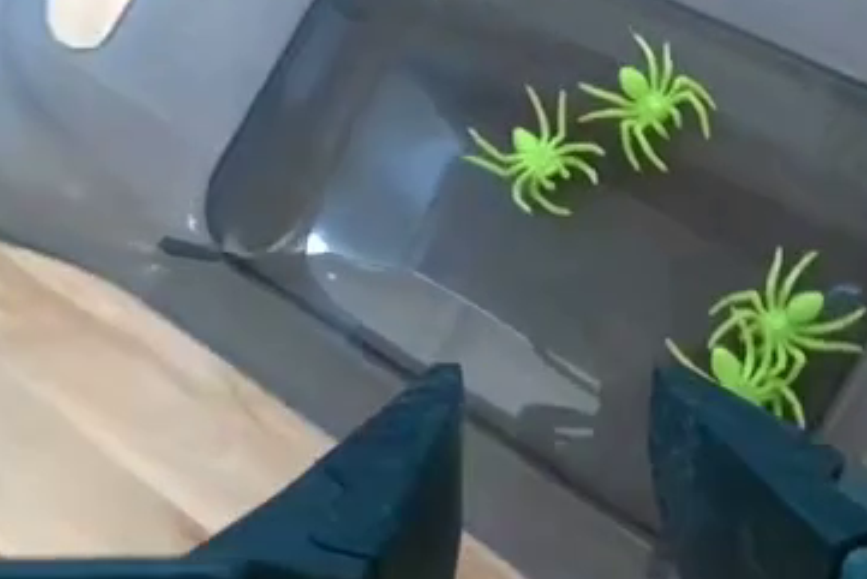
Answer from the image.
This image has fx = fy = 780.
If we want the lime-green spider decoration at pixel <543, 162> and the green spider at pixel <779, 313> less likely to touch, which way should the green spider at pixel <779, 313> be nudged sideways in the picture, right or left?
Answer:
Right
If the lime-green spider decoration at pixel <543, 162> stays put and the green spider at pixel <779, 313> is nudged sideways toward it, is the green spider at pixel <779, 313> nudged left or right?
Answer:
Left
